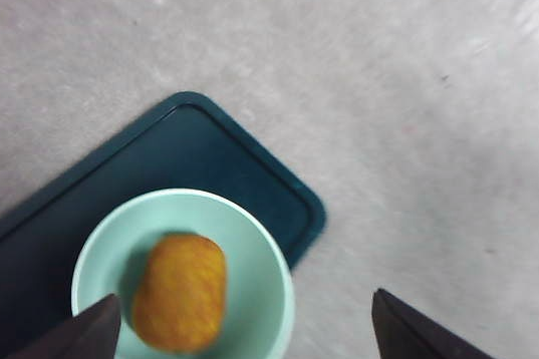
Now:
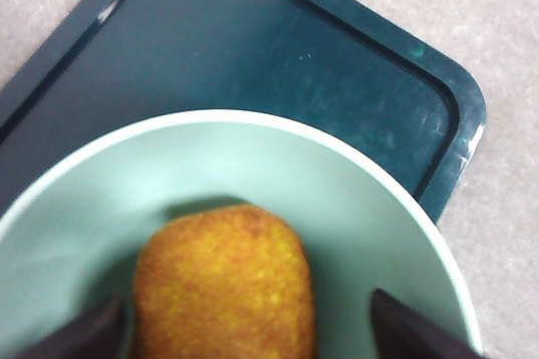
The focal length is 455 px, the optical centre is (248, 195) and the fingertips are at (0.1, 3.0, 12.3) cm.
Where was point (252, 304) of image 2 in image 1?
[200, 273]
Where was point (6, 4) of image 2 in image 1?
[89, 115]
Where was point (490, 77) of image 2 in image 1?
[334, 205]
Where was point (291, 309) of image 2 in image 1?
[217, 280]
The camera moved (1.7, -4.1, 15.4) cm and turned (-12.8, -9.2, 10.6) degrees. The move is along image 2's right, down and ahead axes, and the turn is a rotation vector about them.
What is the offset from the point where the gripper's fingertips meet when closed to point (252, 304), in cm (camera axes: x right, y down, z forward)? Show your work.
Same point in image 1: (200, 273)
Lens distortion: small
Without the rotation = (200, 273) rotated by (12.8, 9.2, -10.6) degrees = (279, 172)
Disparity in y = 172 - 304 = -132 px
Pixels from centre = 172 - 195 = -23 px
Depth = (focal length × move down - pixels from centre × move ahead) / disparity = (455 × (-4.1) - (-23) × 15.4) / (-132) = (-1865.5 - (-354.2)) / (-132) = -1511.3 / (-132) = 11.4 cm
Right of the camera = (x - centre x) × depth / focal length = (252 - 248) × 11.4 / 455 = 0.1 cm
Down from the camera = (y - centre y) × depth / focal length = (304 - 195) × 11.4 / 455 = 2.7 cm
From the fingertips = (right, down, depth) - fingertips = (0.1, 2.7, 11.4) - (0.1, 3.0, 12.3) = (0.0, -0.3, -0.9) cm
Between the fingers? yes
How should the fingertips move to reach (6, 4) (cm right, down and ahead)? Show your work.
Same point in image 1: (89, 115)
Lens distortion: small
Without the rotation = (89, 115) rotated by (12.8, 9.2, -10.6) degrees = (139, 36)
Disparity in x = 139 - 6 = 133 px
Pixels from centre = 139 - 248 = -109 px
Depth = (focal length × move right - pixels from centre × move ahead) / disparity = (455 × 1.7 - (-109) × 15.4) / 133 = (773.5 - (-1678.6)) / 133 = 2452.1 / 133 = 18.4 cm
Right of the camera = (x - centre x) × depth / focal length = (6 - 248) × 18.4 / 455 = -9.8 cm
Down from the camera = (y - centre y) × depth / focal length = (4 - 195) × 18.4 / 455 = -7.7 cm
From the fingertips = (right, down, depth) - fingertips = (-9.8, -7.7, 18.4) - (0.1, 3.0, 12.3) = (-9.9, -10.7, 6.1) cm
Between the fingers? no
